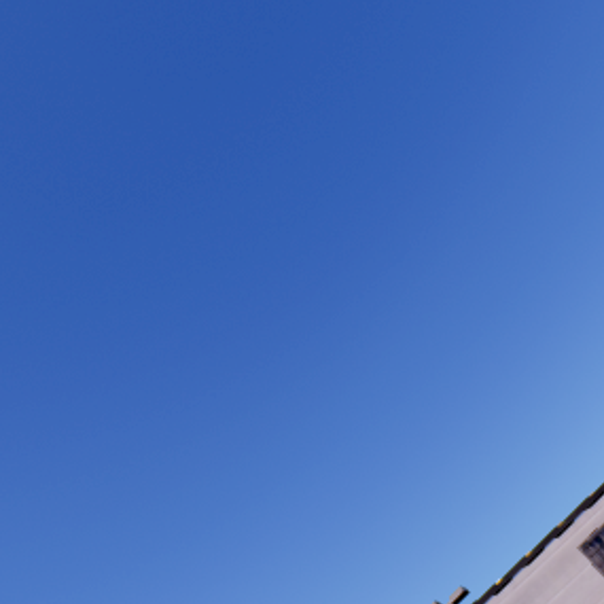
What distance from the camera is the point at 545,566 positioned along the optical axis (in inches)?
754

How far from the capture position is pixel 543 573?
62.7 feet

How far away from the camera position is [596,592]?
59.9 ft

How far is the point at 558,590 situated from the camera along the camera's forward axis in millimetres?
18765

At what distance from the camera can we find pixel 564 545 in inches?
752

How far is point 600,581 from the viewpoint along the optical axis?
18306 mm

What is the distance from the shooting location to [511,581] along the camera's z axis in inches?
767

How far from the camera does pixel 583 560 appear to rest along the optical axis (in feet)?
61.4
